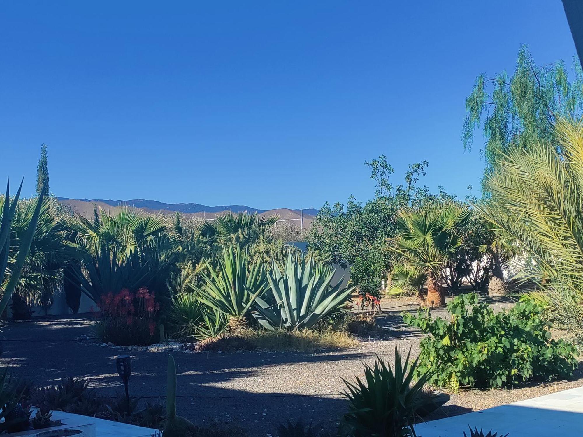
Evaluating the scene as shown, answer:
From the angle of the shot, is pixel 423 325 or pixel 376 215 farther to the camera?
pixel 376 215

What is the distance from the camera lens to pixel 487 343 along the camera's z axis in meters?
7.46

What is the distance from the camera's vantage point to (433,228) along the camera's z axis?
18.2m

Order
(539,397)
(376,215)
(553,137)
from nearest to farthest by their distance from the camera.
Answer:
(539,397), (553,137), (376,215)

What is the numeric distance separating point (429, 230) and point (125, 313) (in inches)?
391

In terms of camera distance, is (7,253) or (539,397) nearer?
(7,253)

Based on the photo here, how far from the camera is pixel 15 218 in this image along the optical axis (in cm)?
1703

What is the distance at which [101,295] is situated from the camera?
13727mm

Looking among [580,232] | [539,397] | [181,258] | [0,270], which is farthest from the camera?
[181,258]

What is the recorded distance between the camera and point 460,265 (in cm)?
2269

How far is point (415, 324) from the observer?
771 cm

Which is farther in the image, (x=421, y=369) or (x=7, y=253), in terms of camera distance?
(x=421, y=369)

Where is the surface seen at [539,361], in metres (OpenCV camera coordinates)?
(3.39, 1.95, 7.75)

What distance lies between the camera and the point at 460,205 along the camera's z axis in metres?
19.5

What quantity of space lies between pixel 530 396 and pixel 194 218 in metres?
25.7

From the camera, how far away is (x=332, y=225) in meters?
21.5

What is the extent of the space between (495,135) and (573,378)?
14.9 meters

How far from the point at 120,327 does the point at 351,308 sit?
5587 mm

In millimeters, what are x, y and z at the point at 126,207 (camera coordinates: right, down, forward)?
(-6322, -425, 21781)

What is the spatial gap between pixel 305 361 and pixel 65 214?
733 inches

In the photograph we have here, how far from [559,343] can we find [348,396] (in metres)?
4.13

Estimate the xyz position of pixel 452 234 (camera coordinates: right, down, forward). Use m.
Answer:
(5.41, 0.54, 19.11)

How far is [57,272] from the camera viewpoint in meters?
19.0
